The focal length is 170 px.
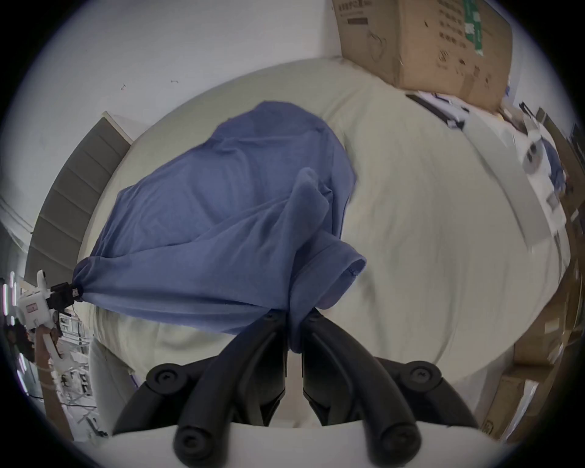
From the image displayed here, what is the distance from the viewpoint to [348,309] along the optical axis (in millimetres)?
143

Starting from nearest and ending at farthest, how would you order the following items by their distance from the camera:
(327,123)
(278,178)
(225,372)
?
(225,372)
(278,178)
(327,123)

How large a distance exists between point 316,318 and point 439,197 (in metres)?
0.21

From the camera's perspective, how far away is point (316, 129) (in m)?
0.26

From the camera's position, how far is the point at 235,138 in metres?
0.28

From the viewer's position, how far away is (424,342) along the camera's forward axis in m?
0.11

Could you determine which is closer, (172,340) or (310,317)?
(310,317)

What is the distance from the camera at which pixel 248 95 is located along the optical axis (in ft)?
1.35

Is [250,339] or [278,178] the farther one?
[278,178]

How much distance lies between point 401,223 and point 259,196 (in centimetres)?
17.3

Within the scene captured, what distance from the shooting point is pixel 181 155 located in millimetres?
327

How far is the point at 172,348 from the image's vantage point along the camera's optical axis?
16.5 cm

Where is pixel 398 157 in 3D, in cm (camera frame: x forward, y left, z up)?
(20.0, -15.0, 10.9)

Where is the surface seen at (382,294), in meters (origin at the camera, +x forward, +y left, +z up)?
(0.141, -0.083, -0.056)

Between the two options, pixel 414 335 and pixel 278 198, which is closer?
pixel 414 335

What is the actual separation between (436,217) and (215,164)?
1.118 ft

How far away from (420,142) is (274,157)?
9.47 inches

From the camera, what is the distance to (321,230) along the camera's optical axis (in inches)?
6.68

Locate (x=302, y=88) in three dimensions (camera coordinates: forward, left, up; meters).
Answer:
(0.357, -0.026, 0.392)

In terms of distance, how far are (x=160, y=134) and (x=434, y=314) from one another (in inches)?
37.60

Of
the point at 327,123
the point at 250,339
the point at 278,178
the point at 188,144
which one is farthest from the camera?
the point at 188,144

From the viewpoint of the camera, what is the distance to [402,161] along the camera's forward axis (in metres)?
0.20

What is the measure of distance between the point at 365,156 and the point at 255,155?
0.17 metres
